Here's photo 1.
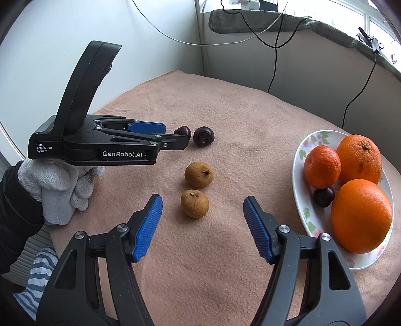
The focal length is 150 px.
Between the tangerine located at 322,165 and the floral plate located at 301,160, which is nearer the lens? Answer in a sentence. Checking the floral plate located at 301,160 against the tangerine located at 322,165, the one with less depth is the tangerine.
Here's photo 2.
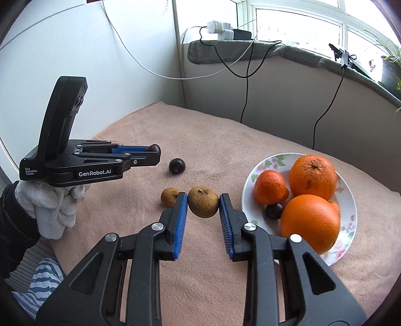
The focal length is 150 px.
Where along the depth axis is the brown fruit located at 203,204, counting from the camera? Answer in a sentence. The picture puts the brown fruit located at 203,204 at a depth of 111 millimeters.
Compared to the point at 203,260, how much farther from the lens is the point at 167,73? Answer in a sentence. In this image, the point at 167,73 is behind the point at 203,260 by roughly 335 millimeters.
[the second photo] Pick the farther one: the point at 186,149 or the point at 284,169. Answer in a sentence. Comparing the point at 186,149 with the point at 284,169, the object at greater depth is the point at 186,149.
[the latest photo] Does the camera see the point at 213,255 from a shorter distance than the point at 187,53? Yes
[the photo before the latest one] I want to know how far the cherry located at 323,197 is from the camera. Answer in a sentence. The depth of the cherry located at 323,197 is 113 millimeters.
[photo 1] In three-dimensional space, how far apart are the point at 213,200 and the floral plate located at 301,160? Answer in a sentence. In the real scene, the point at 213,200 and the floral plate located at 301,160 are separated by 104 millimeters, point to point.
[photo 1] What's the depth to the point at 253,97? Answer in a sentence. Along the camera's viewing axis, the point at 253,97 is 268 millimeters out.
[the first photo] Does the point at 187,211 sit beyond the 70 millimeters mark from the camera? Yes
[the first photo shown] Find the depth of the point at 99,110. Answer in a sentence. The point at 99,110 has a depth from the camera of 303 millimeters.
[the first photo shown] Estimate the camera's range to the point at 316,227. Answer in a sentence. The point at 316,227 lies at roughly 96 millimeters from the camera.
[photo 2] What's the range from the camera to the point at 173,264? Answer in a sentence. Relative to the camera, the point at 173,264 sits at a depth of 144 millimeters.
